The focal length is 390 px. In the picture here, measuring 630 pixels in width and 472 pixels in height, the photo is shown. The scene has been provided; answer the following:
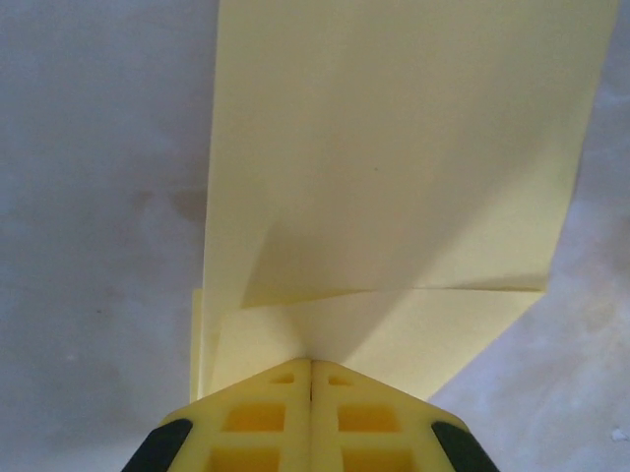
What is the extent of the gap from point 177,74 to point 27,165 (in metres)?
0.032

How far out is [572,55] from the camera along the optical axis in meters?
0.095

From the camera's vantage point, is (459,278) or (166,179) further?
(459,278)

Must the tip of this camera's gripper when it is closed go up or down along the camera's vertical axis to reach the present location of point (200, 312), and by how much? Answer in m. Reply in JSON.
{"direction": "up", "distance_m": 0.018}

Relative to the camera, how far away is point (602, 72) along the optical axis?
9.9cm

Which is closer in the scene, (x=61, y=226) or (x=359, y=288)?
(x=61, y=226)

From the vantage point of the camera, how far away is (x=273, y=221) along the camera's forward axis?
0.084m

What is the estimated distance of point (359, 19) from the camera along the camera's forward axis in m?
0.078

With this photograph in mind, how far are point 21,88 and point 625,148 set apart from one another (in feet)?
0.475

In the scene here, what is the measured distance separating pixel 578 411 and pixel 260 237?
0.426 ft

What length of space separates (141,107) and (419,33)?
59 millimetres

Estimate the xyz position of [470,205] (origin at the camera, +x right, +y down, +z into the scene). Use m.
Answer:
(0.041, -0.009, 0.097)

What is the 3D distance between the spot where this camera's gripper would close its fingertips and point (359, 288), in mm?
25

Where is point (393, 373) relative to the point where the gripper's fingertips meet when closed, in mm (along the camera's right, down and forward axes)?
(22, 2, 10)

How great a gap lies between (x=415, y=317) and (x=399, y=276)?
1.3 centimetres

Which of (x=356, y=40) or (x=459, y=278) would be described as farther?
(x=459, y=278)

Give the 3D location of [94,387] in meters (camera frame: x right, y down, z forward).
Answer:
(-0.046, 0.032, 0.082)

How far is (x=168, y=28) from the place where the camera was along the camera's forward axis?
0.228 ft

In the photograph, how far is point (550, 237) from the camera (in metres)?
0.108

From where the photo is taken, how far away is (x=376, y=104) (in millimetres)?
83

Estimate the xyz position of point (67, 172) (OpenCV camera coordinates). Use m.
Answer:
(-0.044, -0.012, 0.071)

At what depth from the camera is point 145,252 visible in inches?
3.08

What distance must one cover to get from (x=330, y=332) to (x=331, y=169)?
0.039 metres

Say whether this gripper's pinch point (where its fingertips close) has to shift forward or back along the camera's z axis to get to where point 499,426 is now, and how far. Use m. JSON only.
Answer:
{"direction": "forward", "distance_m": 0.029}

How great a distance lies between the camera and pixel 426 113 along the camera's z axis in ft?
0.287
